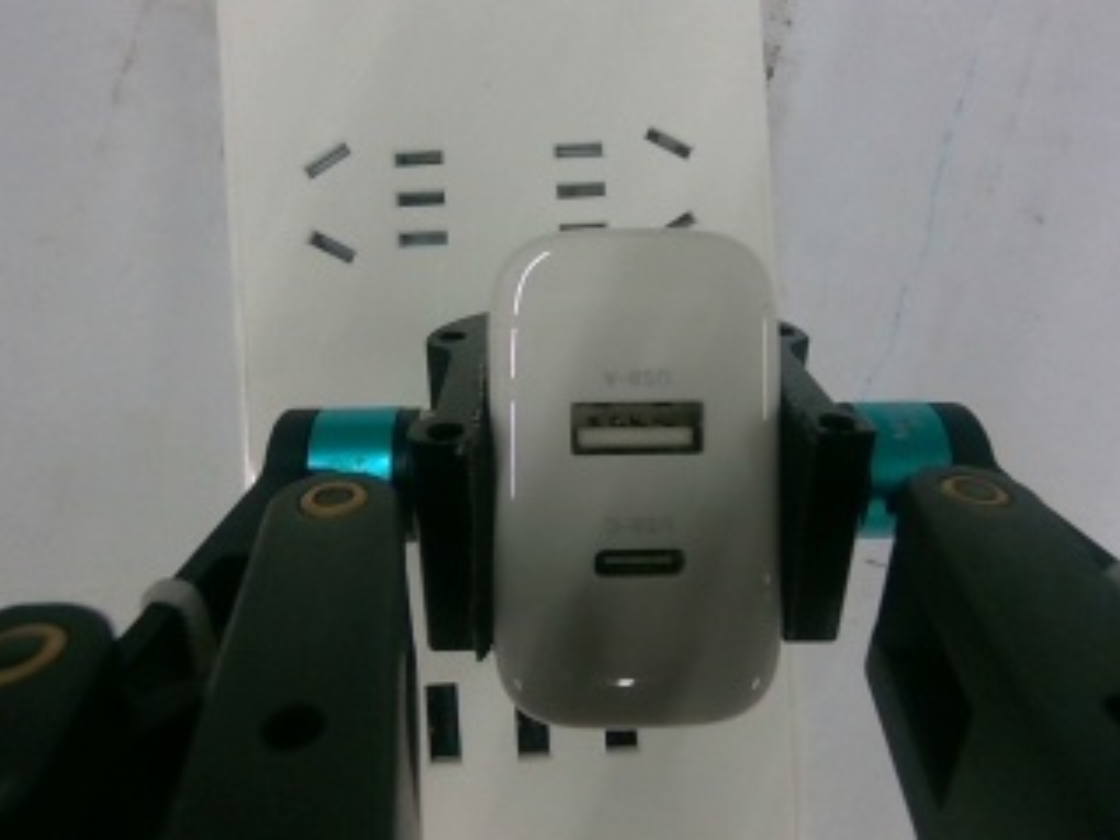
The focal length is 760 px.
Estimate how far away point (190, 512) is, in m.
0.148
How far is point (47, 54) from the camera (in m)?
0.147
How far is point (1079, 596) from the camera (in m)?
0.061
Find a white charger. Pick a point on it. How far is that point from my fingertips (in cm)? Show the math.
Where the fingertips would meet: at (609, 463), depth ≈ 11.2 cm
White charger: at (635, 365), depth ≈ 8.7 cm
Forward = object depth - fingertip depth = 8.7 - 11.2 = -2.5 cm
Right of the fingertips ≈ 0.1 cm
Down from the fingertips ≈ -1.3 cm
Total distance = √(forward² + right² + down²) = √((-2.5)² + 0.1² + (-1.3)²) = 2.8 cm
